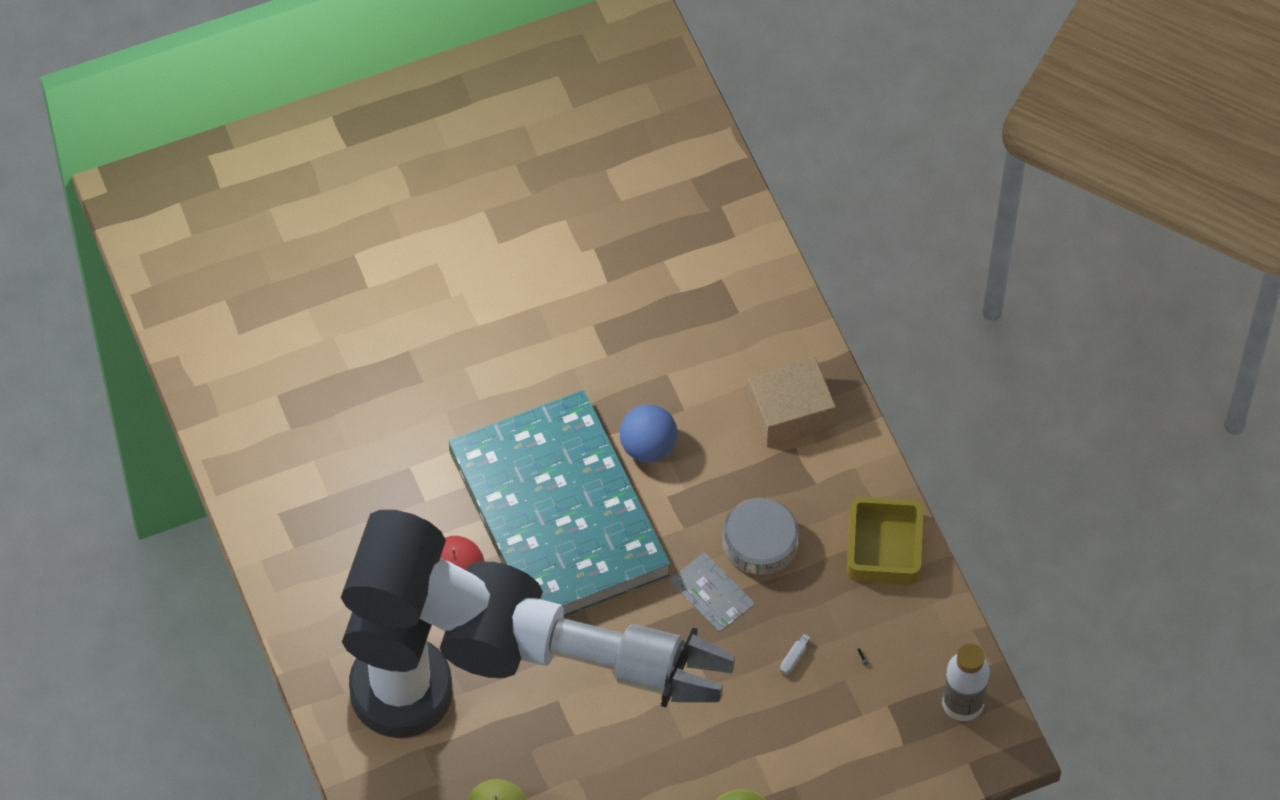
<question>camera to the can @ column 760, row 536 distance pls
(in feet) Answer in JSON.</question>
<answer>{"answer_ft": 15.6}</answer>
<question>Estimate depth: the card @ column 711, row 591. (in feet) Answer in JSON.</question>
<answer>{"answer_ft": 15.6}</answer>
<question>I'd like the distance from the camera to point column 312, row 202. (in feet) Answer in JSON.</question>
<answer>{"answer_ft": 16.5}</answer>
<question>Say the depth of the tray @ column 885, row 540. (in feet) Answer in JSON.</question>
<answer>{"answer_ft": 15.7}</answer>
<question>How far apart are the card @ column 711, row 591 and the book @ column 560, row 503 in real space, point to point in feet? Answer in JSON.</question>
<answer>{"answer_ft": 0.6}</answer>
<question>Along the viewing direction, how far away is the book @ column 560, row 503 in feet? Answer in JSON.</question>
<answer>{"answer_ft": 15.7}</answer>
